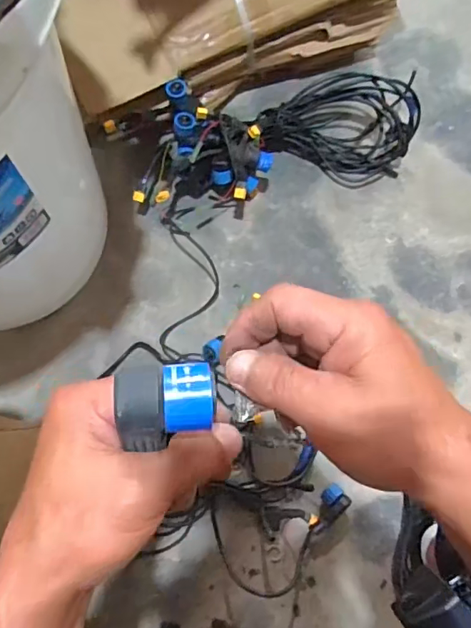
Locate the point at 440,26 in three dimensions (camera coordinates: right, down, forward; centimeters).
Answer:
(38.3, -53.8, 91.6)

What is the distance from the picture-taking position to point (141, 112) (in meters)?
0.748

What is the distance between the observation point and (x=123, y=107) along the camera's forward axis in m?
0.741

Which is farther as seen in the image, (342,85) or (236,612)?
(342,85)

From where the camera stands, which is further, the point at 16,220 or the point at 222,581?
the point at 222,581

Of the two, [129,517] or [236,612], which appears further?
[236,612]

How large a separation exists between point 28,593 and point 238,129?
26.51 inches

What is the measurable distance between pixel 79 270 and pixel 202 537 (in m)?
0.434

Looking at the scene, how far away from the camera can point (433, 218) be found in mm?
820

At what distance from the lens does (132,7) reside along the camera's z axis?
71.0cm

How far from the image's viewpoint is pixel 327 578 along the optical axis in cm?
69.1

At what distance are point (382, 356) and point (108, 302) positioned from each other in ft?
2.065

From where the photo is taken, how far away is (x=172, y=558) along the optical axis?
2.266ft

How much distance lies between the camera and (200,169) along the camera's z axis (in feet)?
2.613

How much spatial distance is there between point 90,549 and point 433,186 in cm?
80.7

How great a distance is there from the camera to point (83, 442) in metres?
0.211

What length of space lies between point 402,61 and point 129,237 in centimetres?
58.3

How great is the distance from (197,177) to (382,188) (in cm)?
31.1

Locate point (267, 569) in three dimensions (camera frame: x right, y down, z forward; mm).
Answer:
(46, 360, 690)

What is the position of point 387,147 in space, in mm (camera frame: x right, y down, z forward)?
(251, -274, 806)

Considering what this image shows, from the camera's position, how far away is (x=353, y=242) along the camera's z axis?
2.617ft

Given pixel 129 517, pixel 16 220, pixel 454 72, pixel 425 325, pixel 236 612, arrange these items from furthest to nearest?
pixel 454 72, pixel 425 325, pixel 236 612, pixel 16 220, pixel 129 517

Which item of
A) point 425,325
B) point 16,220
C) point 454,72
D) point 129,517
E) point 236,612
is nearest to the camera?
point 129,517
